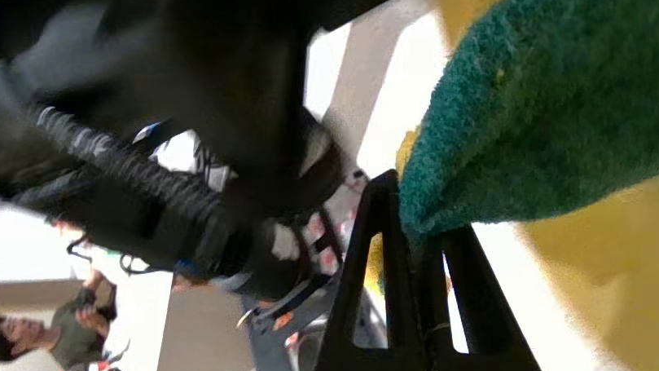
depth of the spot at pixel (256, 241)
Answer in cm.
51.3 cm.

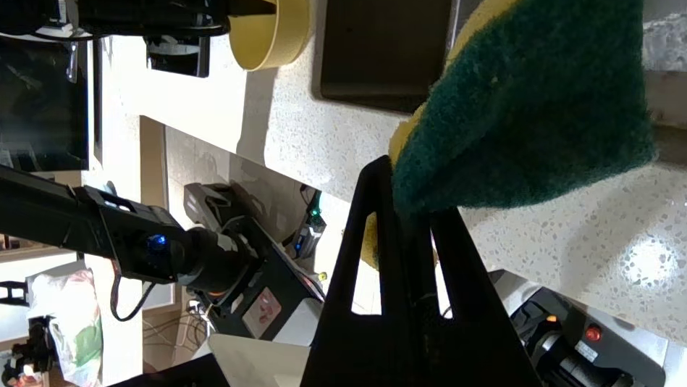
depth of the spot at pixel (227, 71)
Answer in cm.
72.4 cm.

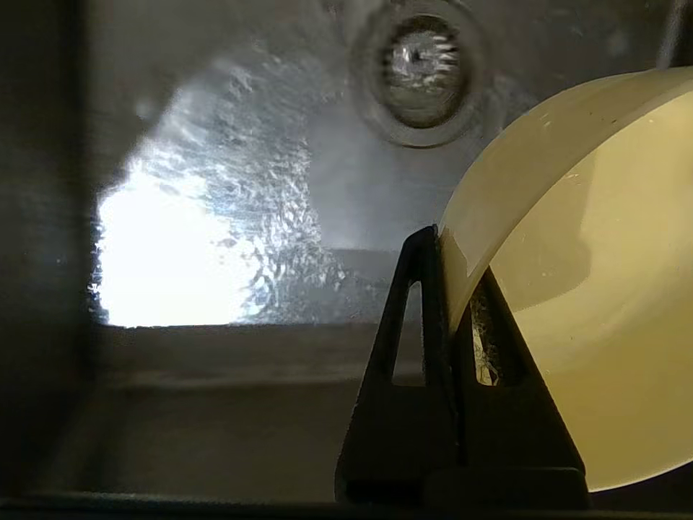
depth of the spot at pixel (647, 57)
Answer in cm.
40.0 cm.

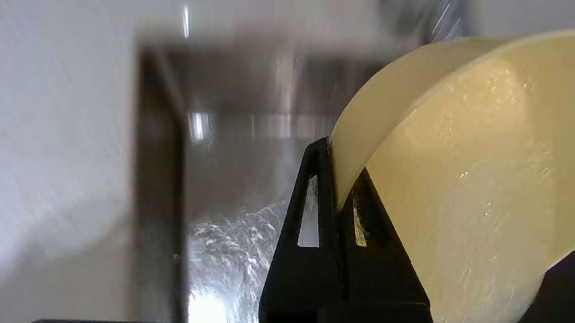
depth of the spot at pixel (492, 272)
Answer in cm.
14.4 cm.

